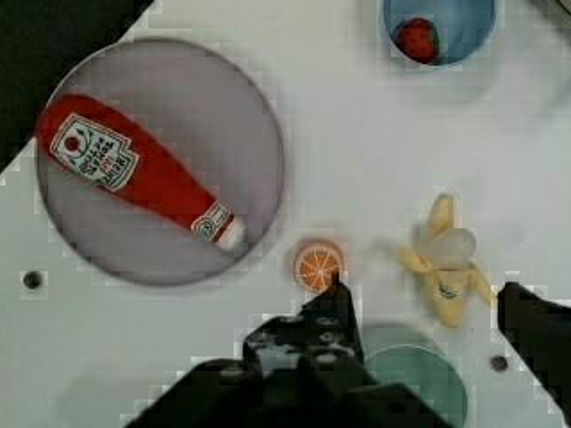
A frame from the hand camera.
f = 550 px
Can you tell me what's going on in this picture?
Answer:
Seen from above, a white surface holds a plush ketchup bottle on a round grey plate, a peeled banana toy, an orange slice toy, and a strawberry in a blue cup, with a greenish cup and a dark gripper near the bottom.
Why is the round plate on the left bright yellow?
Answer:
It isn't yellow; it's grey.
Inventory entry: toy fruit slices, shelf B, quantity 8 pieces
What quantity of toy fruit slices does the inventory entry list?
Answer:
The entry lists 8 pieces.
Distance between the banana at pixel (450, 275) and the point at (370, 398) please
Use cm. Just the number.
Answer:
50.0
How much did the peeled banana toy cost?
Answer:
Can't tell from the photo.
what depth is the point at (370, 398) at
Use cm. Just the number.
Answer:
8.6
